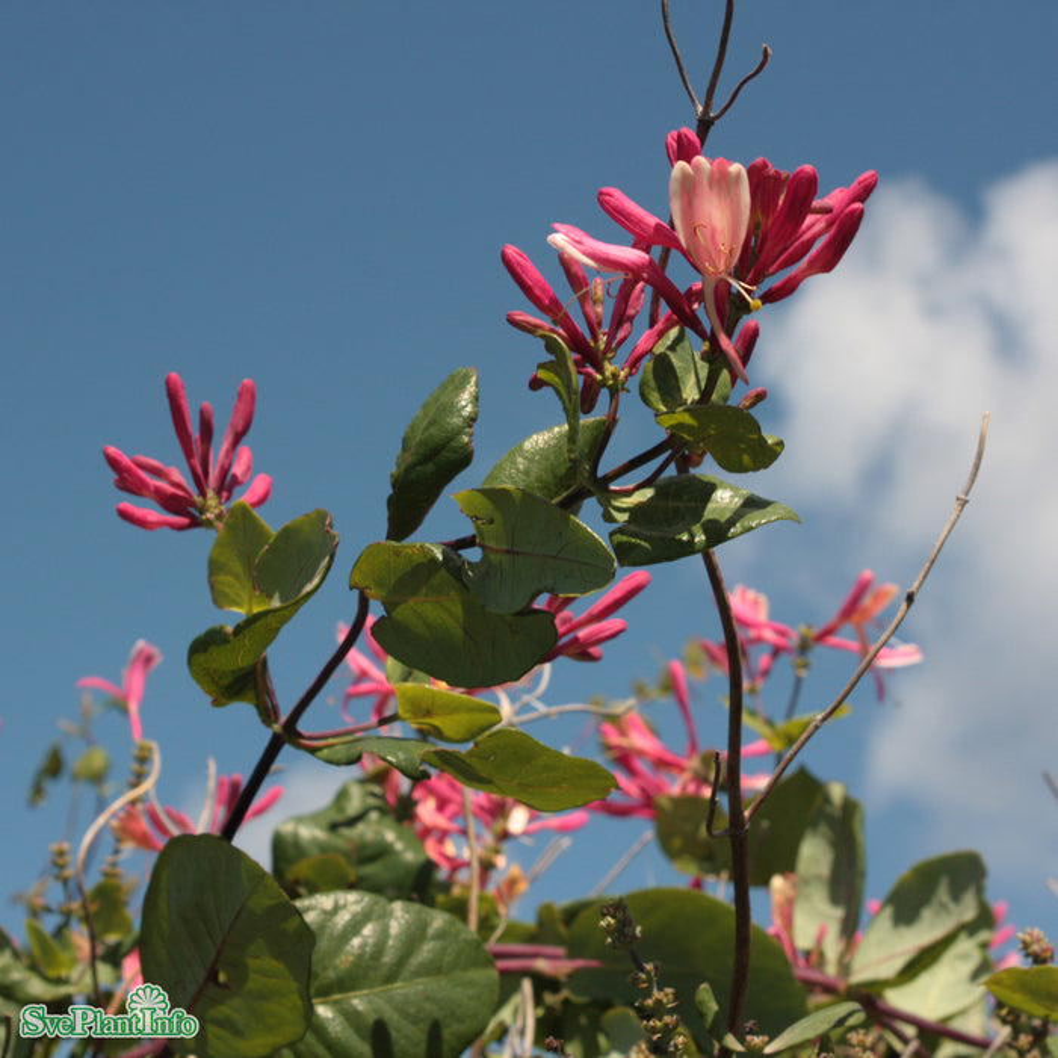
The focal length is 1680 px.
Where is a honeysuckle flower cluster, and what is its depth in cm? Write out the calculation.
Location: (709, 241)
Edges: (516, 325), (875, 183)
Apparent size = √((875 − 516)² + (325 − 183)²) = 386 px
Actual size ≈ 9.9 cm
Depth = focal length × actual size / apparent size = 1680 × 9.9 / 386 = 43.1 cm
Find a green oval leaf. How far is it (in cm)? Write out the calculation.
Location: (688, 959)
Edges: (570, 928), (803, 992)
Apparent size = √((803 − 570)² + (992 − 928)²) = 242 px
Actual size ≈ 7.8 cm
Depth = focal length × actual size / apparent size = 1680 × 7.8 / 242 = 54.1 cm
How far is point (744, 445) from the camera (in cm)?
41.1
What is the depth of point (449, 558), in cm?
42.2
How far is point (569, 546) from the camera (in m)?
0.407
